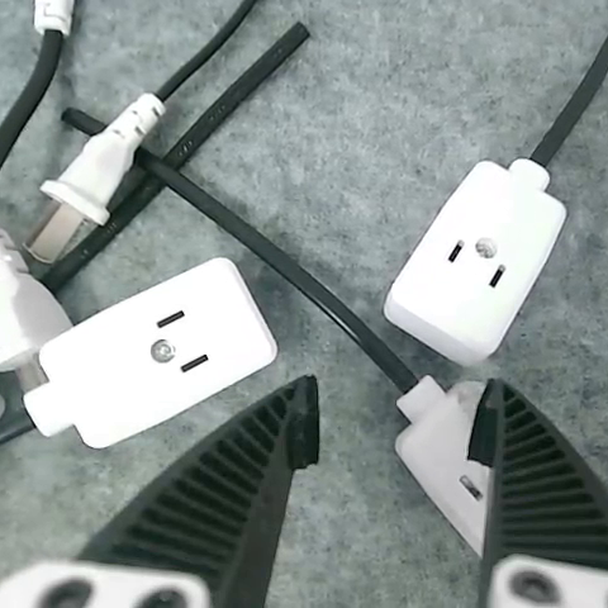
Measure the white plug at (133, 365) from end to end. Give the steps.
Real size ≈ 5.7 cm
Opposite edges: (32, 416), (255, 305)
Size in the image = √((255 - 32)² + (416 - 305)²) = 249 px
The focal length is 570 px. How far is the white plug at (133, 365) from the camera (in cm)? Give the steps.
Depth = focal length · real size / size in the image = 570 · 5.7 / 249 = 13.0 cm
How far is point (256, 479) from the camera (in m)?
0.097
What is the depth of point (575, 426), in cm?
16.1
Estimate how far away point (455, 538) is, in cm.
15.5
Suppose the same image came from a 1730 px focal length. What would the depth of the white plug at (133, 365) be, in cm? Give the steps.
Depth = focal length · real size / size in the image = 1730 · 5.7 / 249 = 39.6 cm
